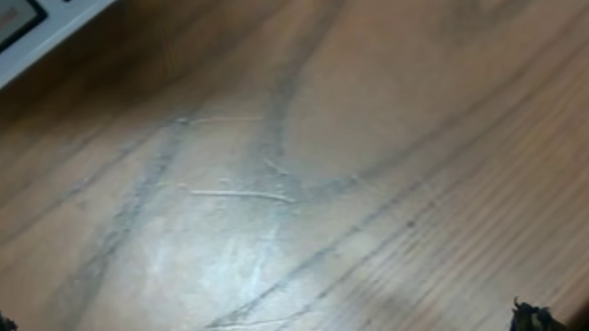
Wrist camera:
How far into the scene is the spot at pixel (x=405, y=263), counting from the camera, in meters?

I'd estimate 0.210 meters.

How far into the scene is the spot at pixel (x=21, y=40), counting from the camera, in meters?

I'd estimate 0.132 meters.

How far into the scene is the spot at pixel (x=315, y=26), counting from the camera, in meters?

I'd estimate 0.175 meters.

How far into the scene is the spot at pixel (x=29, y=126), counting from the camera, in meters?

I'd estimate 0.150 meters.

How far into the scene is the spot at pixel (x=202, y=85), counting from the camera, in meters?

I'd estimate 0.166 meters.

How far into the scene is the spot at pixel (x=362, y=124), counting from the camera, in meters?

I'd estimate 0.190 meters.

